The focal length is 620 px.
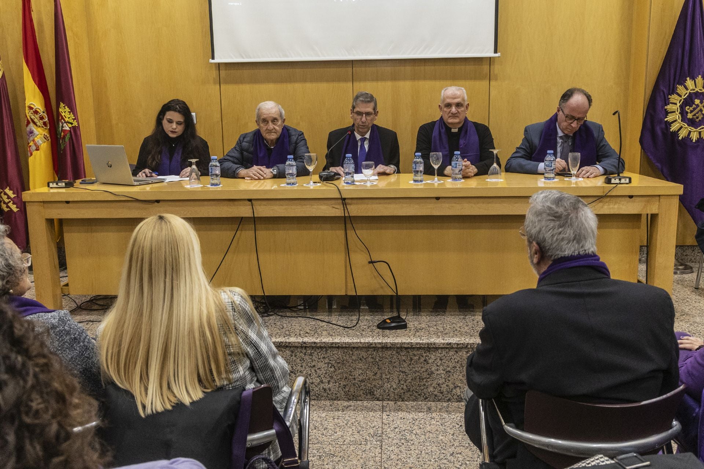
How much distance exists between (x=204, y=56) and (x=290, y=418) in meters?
3.92

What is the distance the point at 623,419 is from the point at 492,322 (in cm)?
37

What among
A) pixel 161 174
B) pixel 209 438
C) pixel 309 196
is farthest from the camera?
pixel 161 174

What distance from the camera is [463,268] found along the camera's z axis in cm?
325

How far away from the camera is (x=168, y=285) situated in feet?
4.93

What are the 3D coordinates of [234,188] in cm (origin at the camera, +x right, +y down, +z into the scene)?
(-61, -24, 320)

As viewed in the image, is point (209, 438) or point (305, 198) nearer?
point (209, 438)

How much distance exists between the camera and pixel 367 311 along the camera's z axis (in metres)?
3.45

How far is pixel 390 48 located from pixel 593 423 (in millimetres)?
3873

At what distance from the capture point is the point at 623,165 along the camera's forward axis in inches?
153

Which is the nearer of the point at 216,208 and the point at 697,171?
the point at 216,208

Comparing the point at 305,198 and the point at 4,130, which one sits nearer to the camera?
the point at 305,198

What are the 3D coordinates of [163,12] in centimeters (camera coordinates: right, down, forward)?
(-152, -179, 496)

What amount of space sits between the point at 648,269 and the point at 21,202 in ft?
14.2

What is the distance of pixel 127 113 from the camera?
5117mm

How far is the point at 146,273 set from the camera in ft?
4.95

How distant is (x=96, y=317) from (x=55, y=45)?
2382 millimetres

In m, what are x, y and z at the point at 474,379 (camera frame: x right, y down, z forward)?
(0.33, 0.40, 1.67)

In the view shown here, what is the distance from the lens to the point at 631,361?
1521 millimetres

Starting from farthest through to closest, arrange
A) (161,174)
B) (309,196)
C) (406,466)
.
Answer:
(161,174) > (309,196) > (406,466)

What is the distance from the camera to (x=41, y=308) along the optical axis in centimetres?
163

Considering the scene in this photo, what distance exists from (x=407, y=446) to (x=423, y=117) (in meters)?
3.03

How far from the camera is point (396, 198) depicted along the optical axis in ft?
10.3
